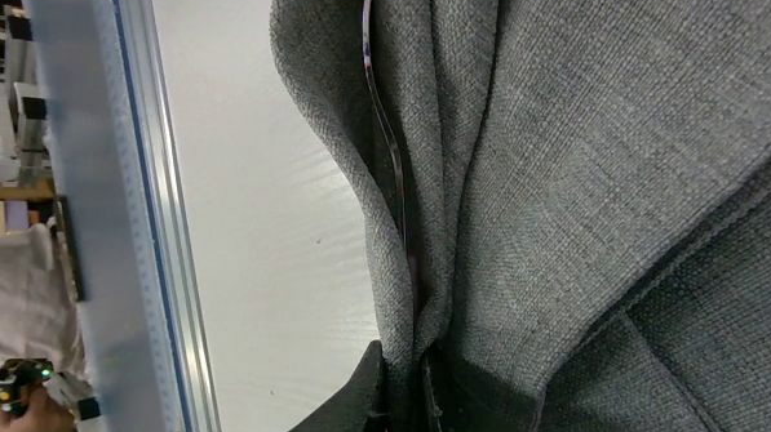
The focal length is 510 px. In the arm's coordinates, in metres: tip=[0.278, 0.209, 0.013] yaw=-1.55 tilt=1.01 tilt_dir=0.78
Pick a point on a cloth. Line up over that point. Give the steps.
Cloth: pixel (612, 141)
Spot straight below the gripper: (431, 353)
Error right in the image ≈ 0.055 m
Error up in the image ≈ 0.059 m
Image right, in the arm's axes = (cos(yaw), sin(yaw)) = (cos(-1.55), sin(-1.55)) = (0.021, -1.000)
Image up, in the arm's axes = (-sin(yaw), cos(yaw)) = (1.000, 0.021)
Move = error right × image right + error up × image up = 0.055 × (0.021, -1.000) + 0.059 × (1.000, 0.021) = (0.060, -0.054) m
New position = tip + move = (0.278, 0.209) + (0.060, -0.054) = (0.338, 0.155) m
Length of the move = √(0.060² + (-0.054)²) = 0.081 m
Lined up to begin with (within 0.02 m)? 0.081 ≥ 0.02, so no
